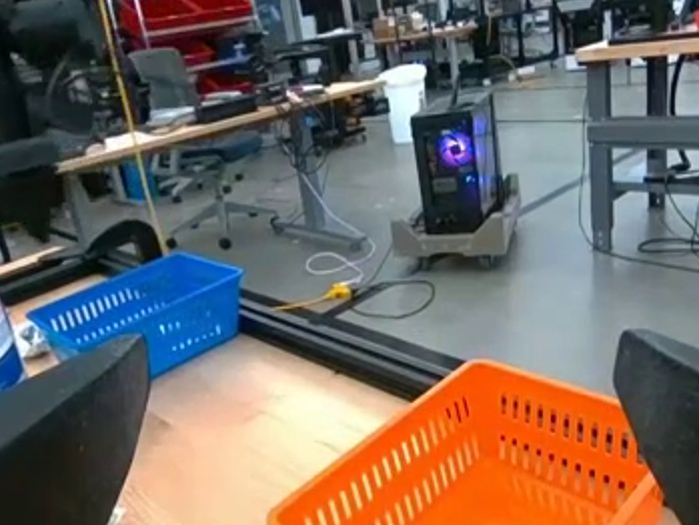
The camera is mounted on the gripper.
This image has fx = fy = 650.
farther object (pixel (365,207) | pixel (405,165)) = pixel (405,165)
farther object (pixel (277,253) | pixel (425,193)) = pixel (277,253)
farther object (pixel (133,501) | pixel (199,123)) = pixel (199,123)
